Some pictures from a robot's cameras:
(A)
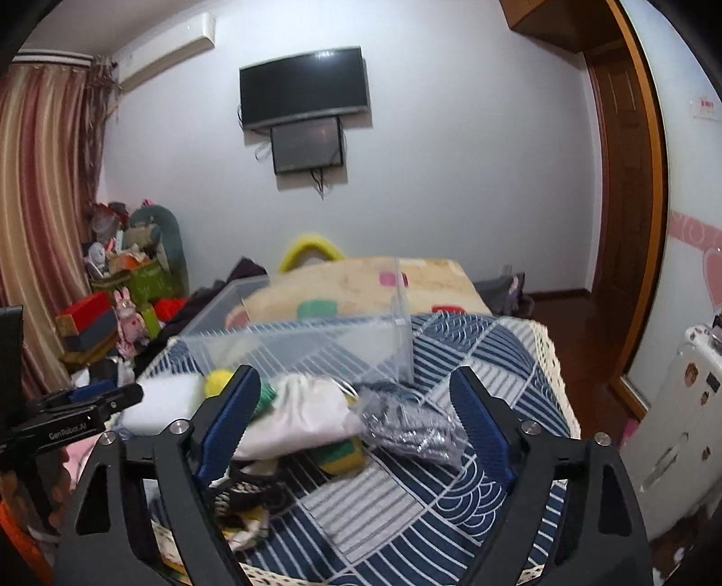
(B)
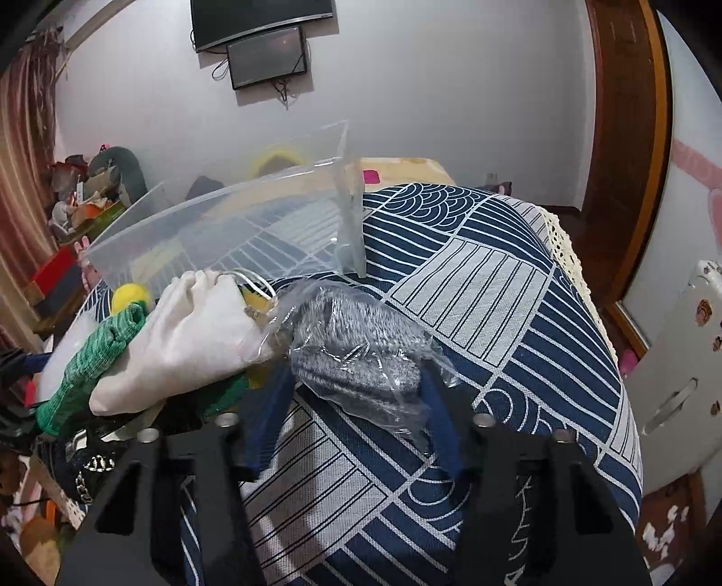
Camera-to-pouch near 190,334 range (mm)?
105 millimetres.
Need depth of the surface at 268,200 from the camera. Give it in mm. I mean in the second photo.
139 millimetres.
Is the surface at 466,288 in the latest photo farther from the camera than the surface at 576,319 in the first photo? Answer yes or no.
No.
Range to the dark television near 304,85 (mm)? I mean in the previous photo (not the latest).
1180 millimetres.
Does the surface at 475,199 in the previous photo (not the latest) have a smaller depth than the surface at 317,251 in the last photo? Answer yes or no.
No.
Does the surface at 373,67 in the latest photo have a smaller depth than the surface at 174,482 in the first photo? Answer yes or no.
No.
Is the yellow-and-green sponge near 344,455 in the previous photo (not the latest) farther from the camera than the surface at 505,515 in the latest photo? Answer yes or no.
Yes.
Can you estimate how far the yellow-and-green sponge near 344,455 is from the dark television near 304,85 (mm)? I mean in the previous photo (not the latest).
1647 millimetres.
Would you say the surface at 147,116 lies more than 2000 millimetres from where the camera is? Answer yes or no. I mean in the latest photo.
No.
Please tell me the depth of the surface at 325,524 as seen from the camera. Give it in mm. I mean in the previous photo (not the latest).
153 millimetres.
